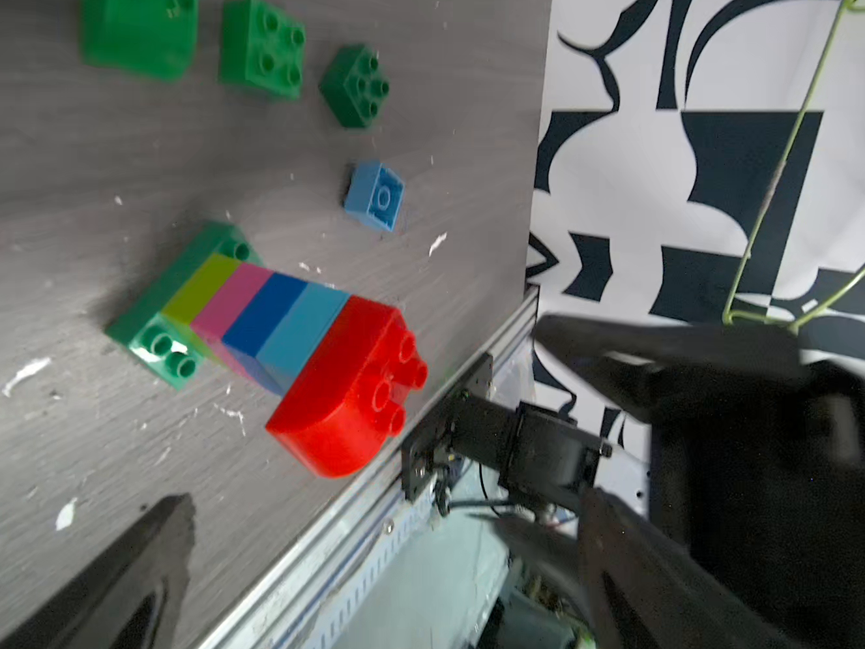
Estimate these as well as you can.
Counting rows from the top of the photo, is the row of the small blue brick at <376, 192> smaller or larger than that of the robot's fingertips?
smaller
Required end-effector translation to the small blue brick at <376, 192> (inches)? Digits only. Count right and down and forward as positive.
[-0.1, -0.3, 8.1]
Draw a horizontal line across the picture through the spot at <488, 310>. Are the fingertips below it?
yes
